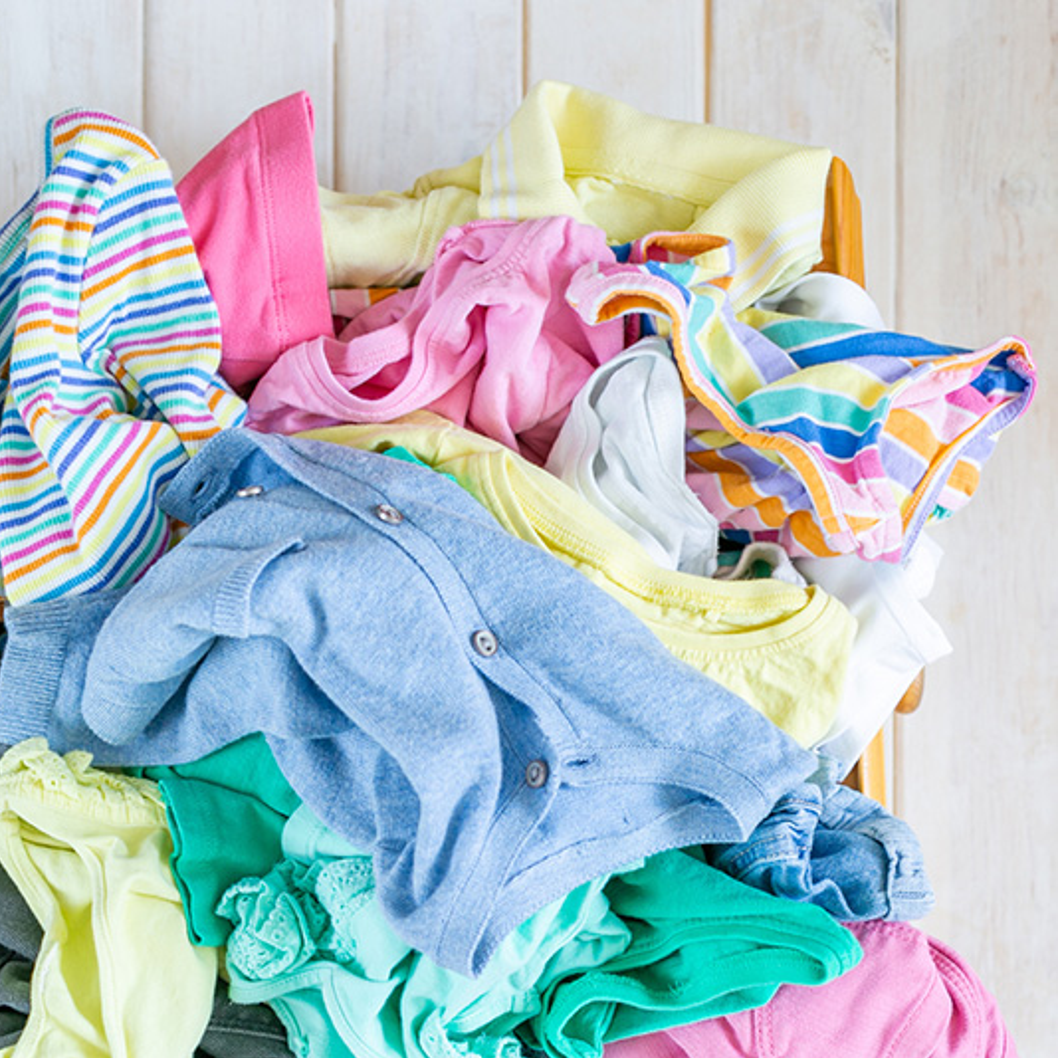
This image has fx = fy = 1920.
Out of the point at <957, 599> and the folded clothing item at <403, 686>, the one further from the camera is the point at <957, 599>.
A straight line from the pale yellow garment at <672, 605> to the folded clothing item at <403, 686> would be 6.0 inches long.
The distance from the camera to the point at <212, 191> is 38.6 inches.
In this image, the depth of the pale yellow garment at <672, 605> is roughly 36.7 inches.
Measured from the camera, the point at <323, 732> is 35.3 inches away.
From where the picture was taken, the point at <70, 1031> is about 36.1 inches away.
